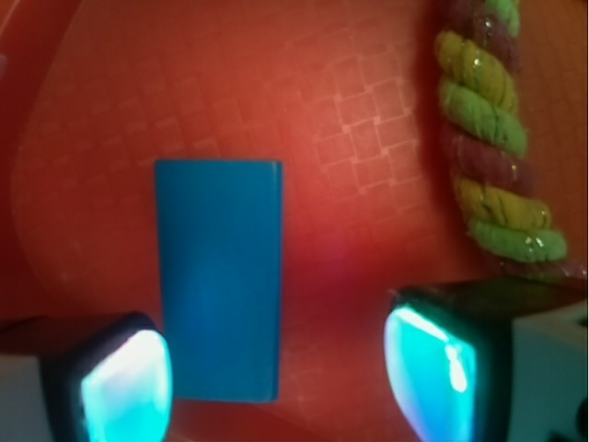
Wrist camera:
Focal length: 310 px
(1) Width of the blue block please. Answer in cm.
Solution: 3.0 centimetres.
